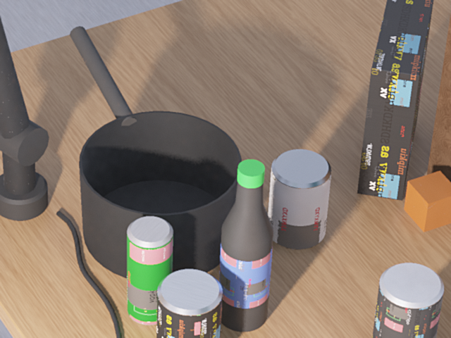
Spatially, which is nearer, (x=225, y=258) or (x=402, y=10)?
(x=225, y=258)

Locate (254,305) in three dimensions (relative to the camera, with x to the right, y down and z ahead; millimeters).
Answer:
(34, 161, 2023)

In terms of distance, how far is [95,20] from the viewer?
388.5cm

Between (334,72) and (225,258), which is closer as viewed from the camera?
(225,258)

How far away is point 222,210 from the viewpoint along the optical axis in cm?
207.5

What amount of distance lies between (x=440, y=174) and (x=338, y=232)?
0.154 metres

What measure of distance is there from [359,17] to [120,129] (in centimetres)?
53.5

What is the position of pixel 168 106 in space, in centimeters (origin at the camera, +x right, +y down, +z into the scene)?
(-7.9, -8.6, 237.8)

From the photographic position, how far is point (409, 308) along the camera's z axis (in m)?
1.942

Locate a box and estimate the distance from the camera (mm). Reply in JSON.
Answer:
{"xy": [394, 98], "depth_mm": 2140}

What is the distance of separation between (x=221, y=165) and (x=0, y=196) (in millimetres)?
283

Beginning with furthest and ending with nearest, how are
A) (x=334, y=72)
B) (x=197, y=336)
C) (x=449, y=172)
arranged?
1. (x=334, y=72)
2. (x=449, y=172)
3. (x=197, y=336)

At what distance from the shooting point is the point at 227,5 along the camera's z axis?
8.430 ft

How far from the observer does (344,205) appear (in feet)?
7.320

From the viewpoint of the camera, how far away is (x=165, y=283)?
195.0 cm

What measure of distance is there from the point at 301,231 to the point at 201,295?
24.3 centimetres

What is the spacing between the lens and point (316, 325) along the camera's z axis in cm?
206.2

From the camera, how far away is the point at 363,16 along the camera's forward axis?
2561 millimetres

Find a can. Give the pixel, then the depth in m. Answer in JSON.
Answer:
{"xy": [147, 265], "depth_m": 1.984}
